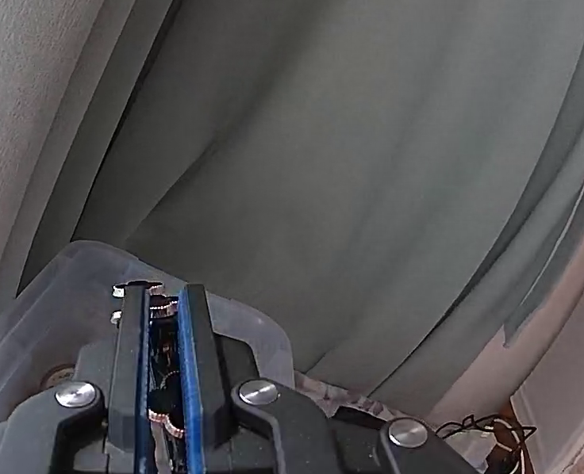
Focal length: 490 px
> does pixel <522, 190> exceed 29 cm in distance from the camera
yes
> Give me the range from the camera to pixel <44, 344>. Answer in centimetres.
38.4
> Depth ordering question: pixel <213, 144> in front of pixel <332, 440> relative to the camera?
no
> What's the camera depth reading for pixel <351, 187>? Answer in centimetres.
55.6
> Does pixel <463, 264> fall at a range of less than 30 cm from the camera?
no
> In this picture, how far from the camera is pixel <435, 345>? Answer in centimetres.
65.7
